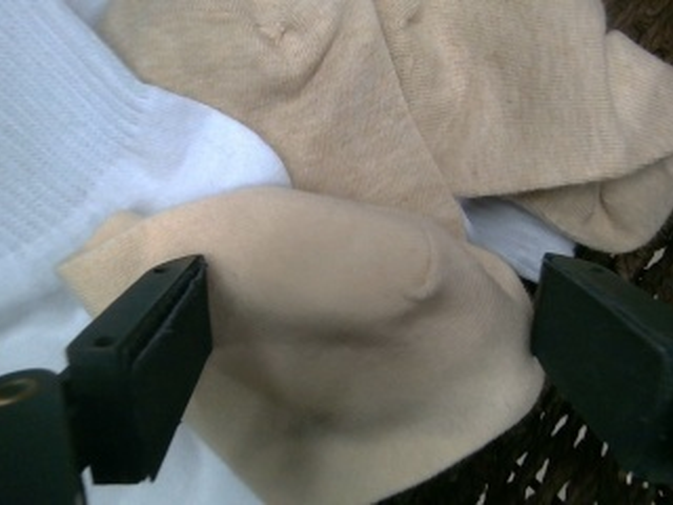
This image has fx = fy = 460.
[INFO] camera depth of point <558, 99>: 0.120 metres.
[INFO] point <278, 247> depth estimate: 0.096 metres.
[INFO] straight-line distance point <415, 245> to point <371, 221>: 0.014 metres.
